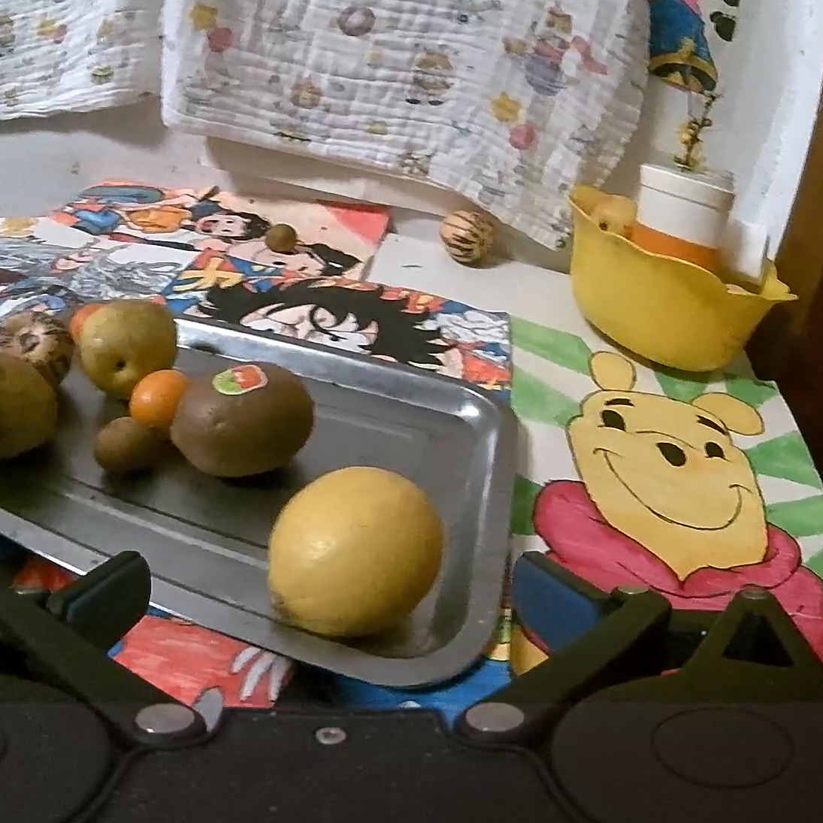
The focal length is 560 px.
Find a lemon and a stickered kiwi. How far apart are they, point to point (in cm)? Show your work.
Lemon: pixel (355, 550), depth ≈ 16.9 cm
Stickered kiwi: pixel (243, 422), depth ≈ 23.2 cm
Difference across the image ≈ 5.9 cm
Depth difference = 23.2 − 16.9 = 6.3 cm
Straight-line distance = √(difference across the image² + depth difference²) = √(5.9² + 6.3²) = 8.6 cm
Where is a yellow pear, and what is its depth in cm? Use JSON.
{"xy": [128, 347], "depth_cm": 27.1}
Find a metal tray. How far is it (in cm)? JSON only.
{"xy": [385, 415], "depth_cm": 31.0}
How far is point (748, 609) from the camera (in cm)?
6.9
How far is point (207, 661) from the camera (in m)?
0.18
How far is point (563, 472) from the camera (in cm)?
28.8
